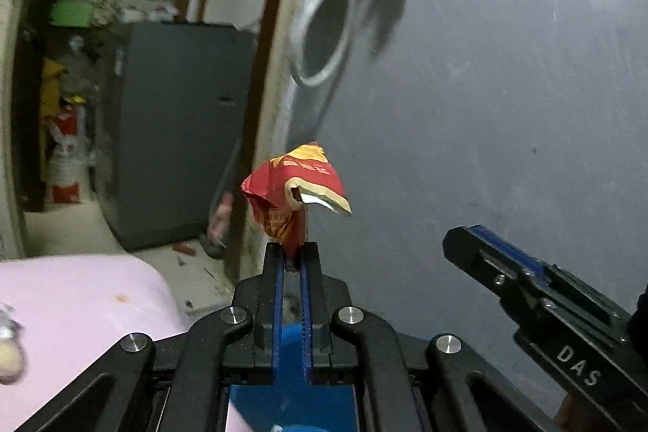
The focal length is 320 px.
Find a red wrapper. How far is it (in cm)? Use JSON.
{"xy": [272, 201], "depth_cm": 11.8}
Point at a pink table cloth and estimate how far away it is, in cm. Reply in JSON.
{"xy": [75, 307], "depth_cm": 23.8}
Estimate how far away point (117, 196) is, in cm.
103.2
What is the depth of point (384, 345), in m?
0.066
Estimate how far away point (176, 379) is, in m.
0.055
